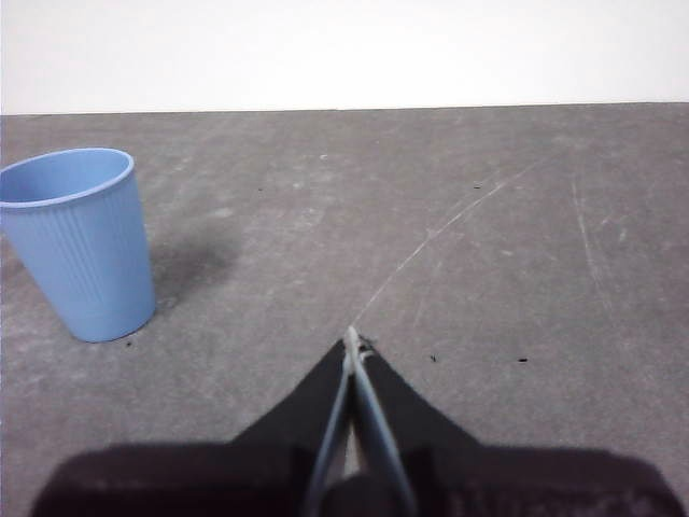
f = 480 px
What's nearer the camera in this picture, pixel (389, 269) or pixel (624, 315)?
pixel (624, 315)
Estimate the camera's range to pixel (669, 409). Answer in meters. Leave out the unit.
0.254
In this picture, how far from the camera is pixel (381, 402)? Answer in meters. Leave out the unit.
0.093
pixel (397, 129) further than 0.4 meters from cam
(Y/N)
Y
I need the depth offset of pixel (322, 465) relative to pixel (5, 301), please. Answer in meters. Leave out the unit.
-0.276
